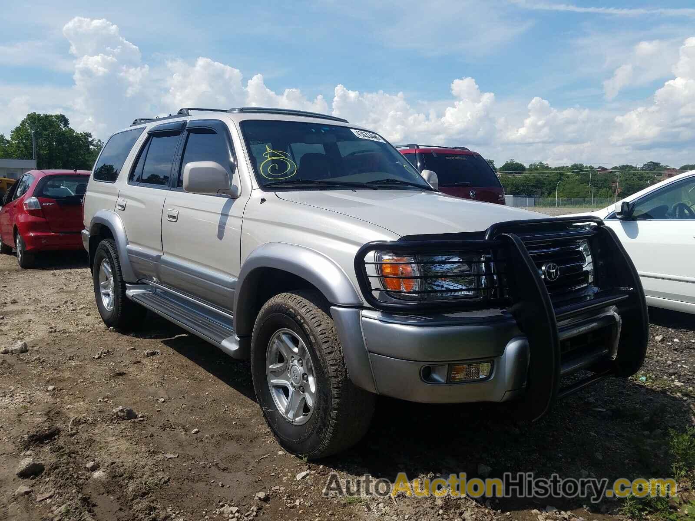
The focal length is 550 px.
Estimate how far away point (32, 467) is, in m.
2.84
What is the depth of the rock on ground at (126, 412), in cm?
354.5
